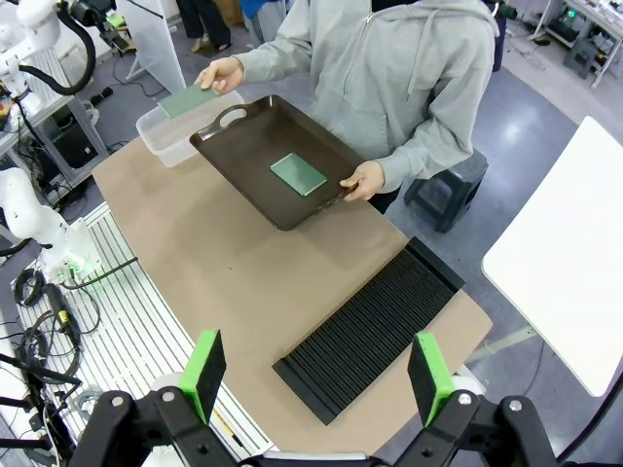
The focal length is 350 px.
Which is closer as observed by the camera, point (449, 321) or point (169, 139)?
point (449, 321)

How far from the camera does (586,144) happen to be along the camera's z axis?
1102mm

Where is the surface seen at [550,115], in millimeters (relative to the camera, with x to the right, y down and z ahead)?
(2151, -1132, 2471)

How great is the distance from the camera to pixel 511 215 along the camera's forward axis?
1.986 meters

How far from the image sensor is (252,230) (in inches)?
36.41

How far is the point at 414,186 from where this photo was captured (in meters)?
1.887

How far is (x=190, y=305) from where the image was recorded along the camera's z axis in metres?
0.831

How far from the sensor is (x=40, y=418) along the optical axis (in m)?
0.737

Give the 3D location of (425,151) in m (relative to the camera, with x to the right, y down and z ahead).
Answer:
(0.269, -0.211, 0.772)

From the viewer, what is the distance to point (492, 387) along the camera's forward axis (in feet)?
4.957

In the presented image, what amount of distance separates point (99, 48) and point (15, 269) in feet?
7.032

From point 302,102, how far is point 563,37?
3.613 m

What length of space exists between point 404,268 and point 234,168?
0.483 m

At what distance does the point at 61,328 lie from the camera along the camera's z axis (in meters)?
0.878

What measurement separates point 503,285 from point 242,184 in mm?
729

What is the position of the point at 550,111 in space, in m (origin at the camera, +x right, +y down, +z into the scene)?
(2.183, -1.184, 2.498)

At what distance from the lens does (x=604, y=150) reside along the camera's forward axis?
109.6cm

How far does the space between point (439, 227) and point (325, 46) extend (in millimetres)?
1376

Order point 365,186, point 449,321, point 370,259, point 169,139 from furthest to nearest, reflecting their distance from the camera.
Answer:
point 169,139, point 370,259, point 449,321, point 365,186

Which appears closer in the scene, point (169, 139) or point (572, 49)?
point (169, 139)

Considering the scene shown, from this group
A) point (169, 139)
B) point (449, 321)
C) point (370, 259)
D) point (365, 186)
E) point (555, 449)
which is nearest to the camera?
point (365, 186)

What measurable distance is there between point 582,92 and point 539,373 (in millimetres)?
3120
